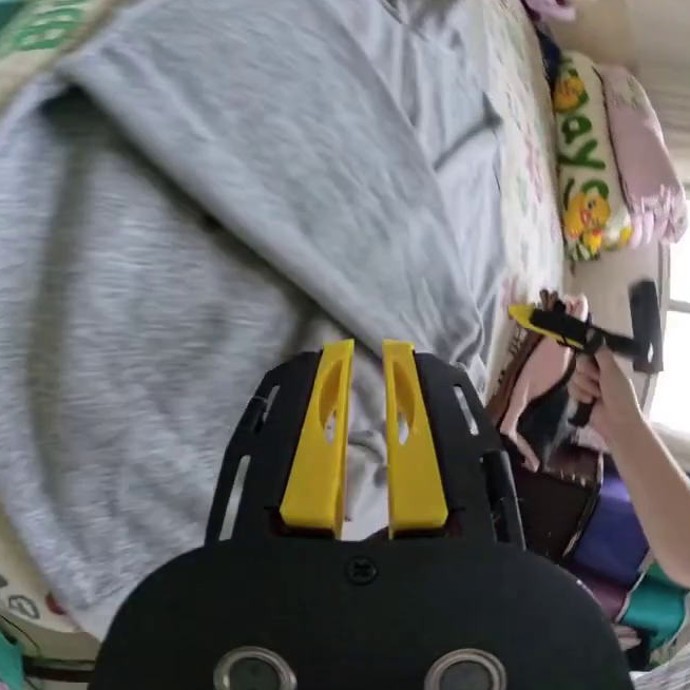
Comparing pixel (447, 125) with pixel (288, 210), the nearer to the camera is pixel (288, 210).
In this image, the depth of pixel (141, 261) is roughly 5.6 inches.
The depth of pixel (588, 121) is 29.4 inches.
